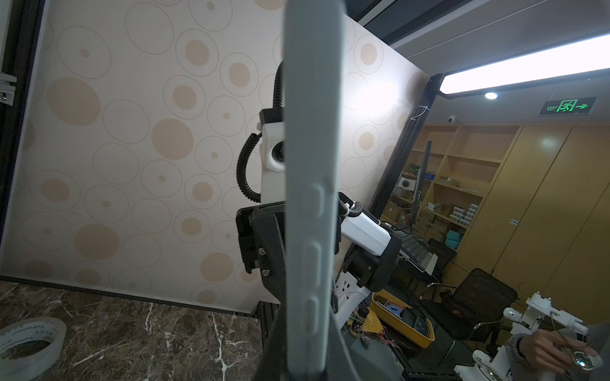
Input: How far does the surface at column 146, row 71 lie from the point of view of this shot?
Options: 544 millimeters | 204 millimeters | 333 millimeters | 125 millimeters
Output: 544 millimeters
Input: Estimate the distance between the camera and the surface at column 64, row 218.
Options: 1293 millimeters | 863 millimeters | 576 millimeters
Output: 576 millimeters
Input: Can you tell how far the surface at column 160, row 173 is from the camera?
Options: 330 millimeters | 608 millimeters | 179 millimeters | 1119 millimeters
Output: 608 millimeters
